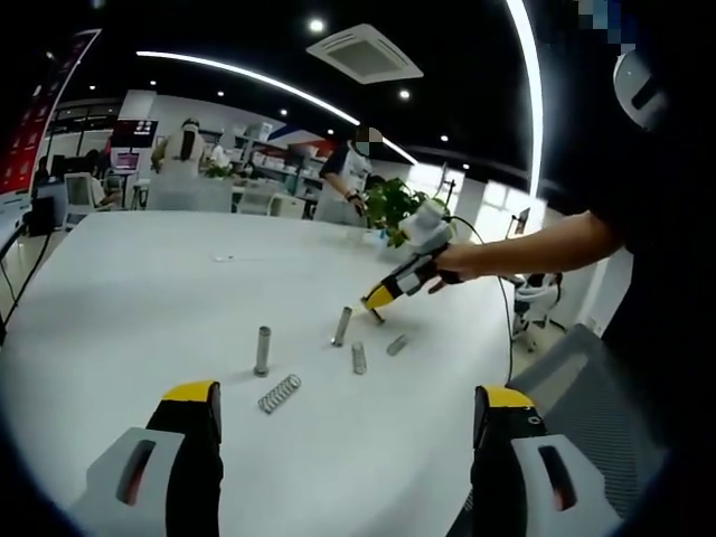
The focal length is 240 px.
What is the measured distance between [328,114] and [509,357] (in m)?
5.719

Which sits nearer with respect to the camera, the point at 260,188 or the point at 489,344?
the point at 489,344

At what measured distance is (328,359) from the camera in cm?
28.3

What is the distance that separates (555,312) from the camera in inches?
138.68

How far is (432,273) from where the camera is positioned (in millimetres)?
353

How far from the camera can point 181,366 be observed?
7.27 inches

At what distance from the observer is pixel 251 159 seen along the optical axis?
420.6 cm

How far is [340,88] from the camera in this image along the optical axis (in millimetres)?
3212

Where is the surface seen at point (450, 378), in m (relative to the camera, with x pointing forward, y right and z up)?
(0.300, 0.141, -0.147)

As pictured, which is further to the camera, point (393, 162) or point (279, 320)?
point (393, 162)

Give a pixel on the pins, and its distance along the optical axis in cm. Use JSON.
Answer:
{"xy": [264, 350], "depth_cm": 21.3}

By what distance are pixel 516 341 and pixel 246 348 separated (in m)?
3.403

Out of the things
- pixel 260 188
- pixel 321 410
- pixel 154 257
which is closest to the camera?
pixel 321 410

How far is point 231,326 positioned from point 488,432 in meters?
0.303

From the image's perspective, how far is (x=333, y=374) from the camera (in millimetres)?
259

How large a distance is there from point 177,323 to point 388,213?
81.4cm

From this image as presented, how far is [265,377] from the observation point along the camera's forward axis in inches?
8.70

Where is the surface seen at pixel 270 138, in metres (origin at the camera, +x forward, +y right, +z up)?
(4.389, -1.852, 3.104)
